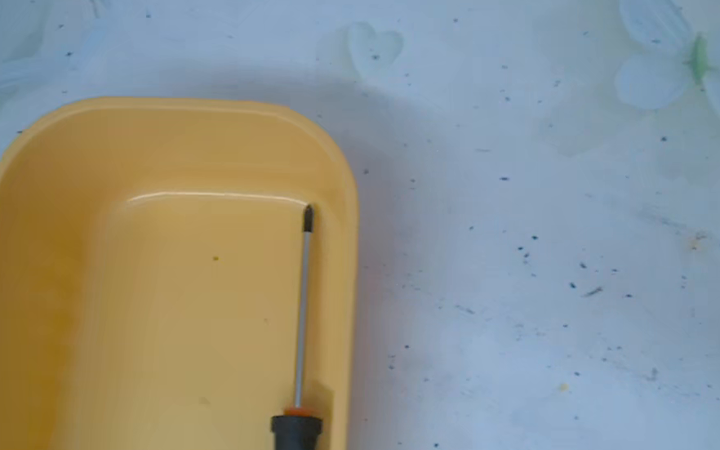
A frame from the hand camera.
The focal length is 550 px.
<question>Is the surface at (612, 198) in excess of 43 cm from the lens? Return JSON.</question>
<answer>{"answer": false}</answer>
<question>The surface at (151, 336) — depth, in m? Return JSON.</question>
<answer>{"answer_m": 0.297}</answer>
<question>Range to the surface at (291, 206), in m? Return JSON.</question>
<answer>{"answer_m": 0.309}</answer>
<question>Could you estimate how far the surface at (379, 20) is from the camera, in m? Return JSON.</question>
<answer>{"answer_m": 0.347}</answer>
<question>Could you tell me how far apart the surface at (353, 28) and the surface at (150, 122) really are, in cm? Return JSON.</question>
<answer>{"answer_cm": 13.7}</answer>
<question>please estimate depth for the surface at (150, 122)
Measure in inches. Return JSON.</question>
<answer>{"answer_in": 10.6}</answer>
